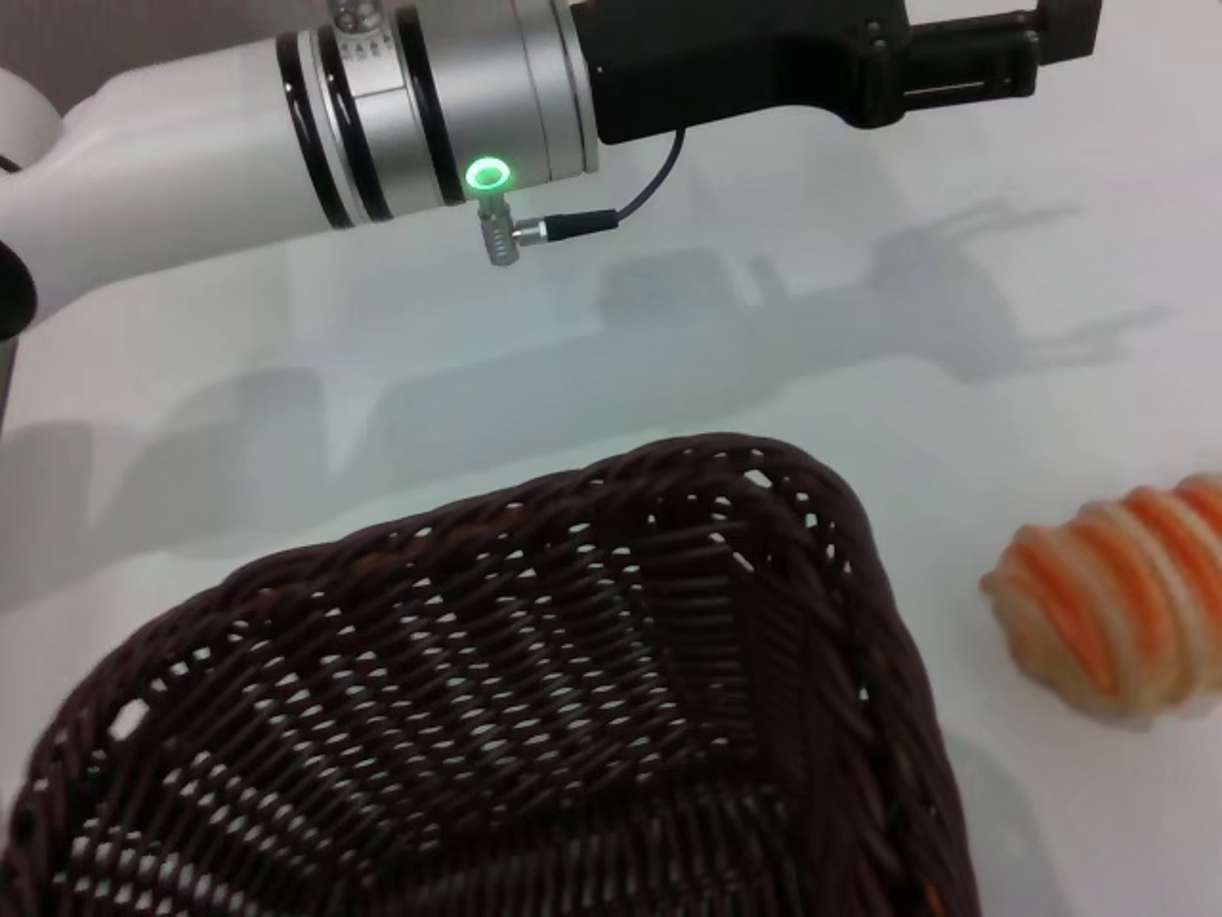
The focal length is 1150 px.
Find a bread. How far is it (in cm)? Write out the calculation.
Position in the image: (1119, 606)
Edges: (1092, 505), (1160, 714)
Apparent size = √((1160 − 1092)² + (714 − 505)²) = 220 px
Physical size ≈ 6.4 cm
Distance from the camera = focal length × physical size ÷ apparent size = 1150 × 6.4 ÷ 220 = 33.5 cm
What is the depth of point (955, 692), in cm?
37.8
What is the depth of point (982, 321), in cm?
47.2
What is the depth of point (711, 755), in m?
0.383
